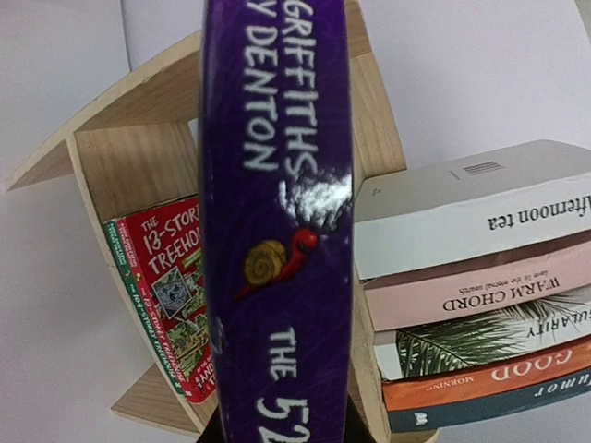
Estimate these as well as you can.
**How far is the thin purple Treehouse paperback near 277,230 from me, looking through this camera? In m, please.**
approx. 0.052 metres

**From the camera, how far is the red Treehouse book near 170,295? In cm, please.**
approx. 28.1 centimetres

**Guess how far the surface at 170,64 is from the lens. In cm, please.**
approx. 19.4 centimetres

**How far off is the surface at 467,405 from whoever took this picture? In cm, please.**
approx. 22.2 centimetres

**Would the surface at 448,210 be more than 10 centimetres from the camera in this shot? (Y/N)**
Y

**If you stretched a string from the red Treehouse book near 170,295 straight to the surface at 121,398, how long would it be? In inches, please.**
approx. 12.5 inches

